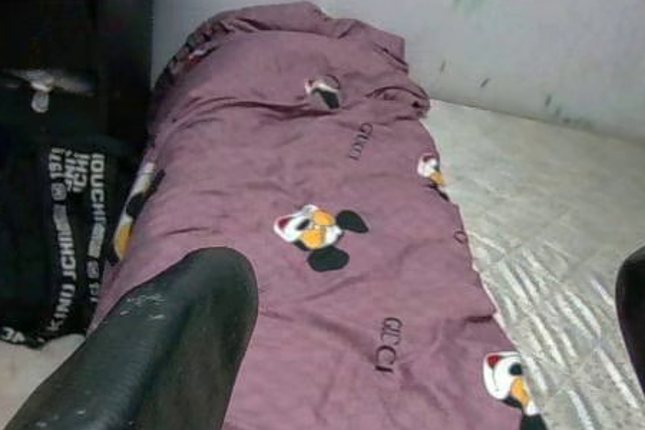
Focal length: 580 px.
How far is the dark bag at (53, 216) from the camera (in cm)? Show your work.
True size ≈ 36.8 cm
Edge pixels: (17, 341), (76, 138)
Size in the image = sqrt((76 - 17)^2 + (341 - 138)^2) = 211 px
Depth = focal length * true size / size in the image = 580 * 36.8 / 211 = 101.2 cm
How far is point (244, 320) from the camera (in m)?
0.102
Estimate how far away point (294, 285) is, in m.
0.688
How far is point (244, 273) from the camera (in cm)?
10.1
